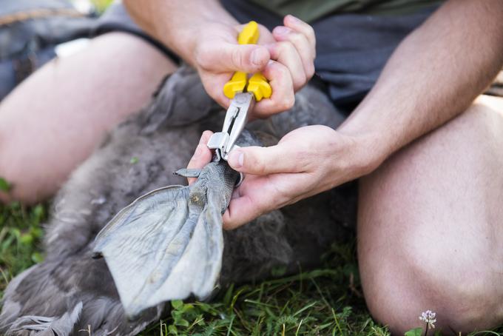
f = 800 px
Q1. Say the depth of the pliers at <240, 99>. [centimeters] No need to be exact. Just the number.
A1. 92

Q2. Say the depth of the point at <490, 205>. [centimeters] No need to be exact. Just the number.
A2. 97

Q3. Say the depth of the point at <341, 107>. [centimeters] No need to be exact. Just the number.
A3. 116

Q4. Say the depth of the point at <335, 24>. [centimeters] No need to be exact. Just the number.
A4. 116

